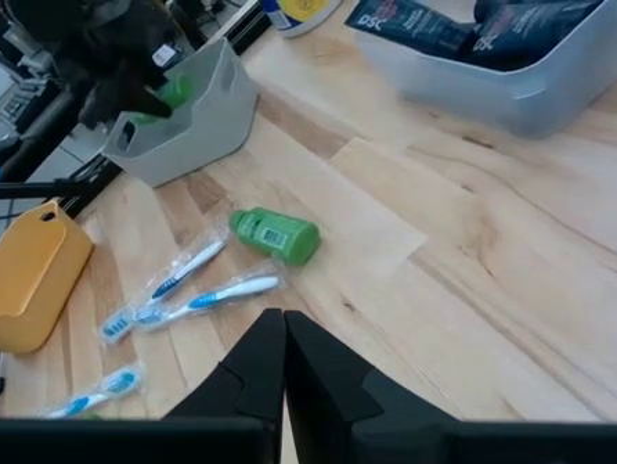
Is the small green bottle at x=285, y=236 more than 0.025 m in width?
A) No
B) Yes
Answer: B
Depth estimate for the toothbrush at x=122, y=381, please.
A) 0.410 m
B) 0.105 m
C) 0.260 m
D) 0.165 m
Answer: A
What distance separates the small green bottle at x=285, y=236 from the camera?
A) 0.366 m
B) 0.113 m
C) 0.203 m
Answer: A
